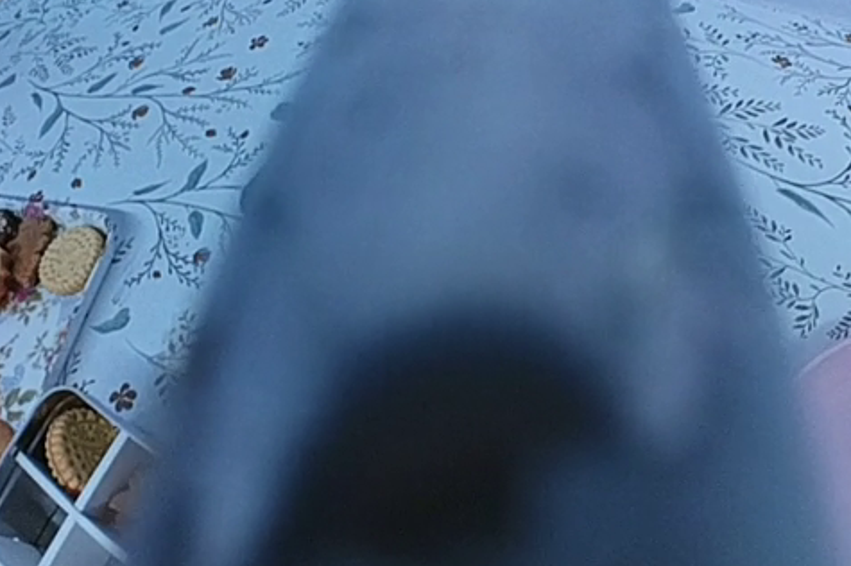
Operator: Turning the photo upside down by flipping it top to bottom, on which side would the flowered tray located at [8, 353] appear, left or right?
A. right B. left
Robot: B. left
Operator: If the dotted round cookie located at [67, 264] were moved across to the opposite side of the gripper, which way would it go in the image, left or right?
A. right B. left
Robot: A. right
